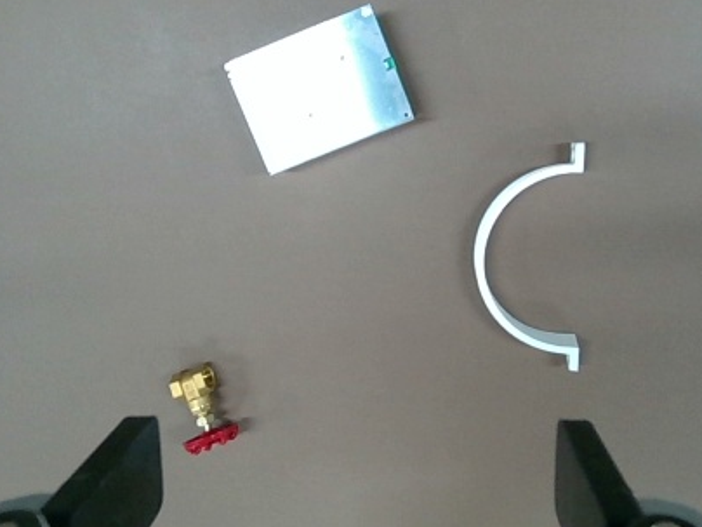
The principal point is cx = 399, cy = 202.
### Suppose the camera sits at the origin with axes x forward, y left, z up. Where, in cm, is the small brass fitting?
[61.6, 18.8, -16.8]

